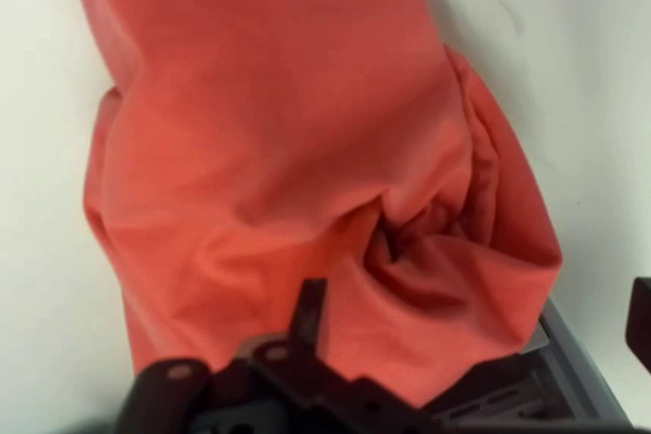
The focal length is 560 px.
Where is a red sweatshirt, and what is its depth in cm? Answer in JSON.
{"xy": [251, 128], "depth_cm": 18.4}
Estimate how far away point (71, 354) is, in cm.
31.9
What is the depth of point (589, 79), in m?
0.261
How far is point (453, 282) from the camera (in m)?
0.200
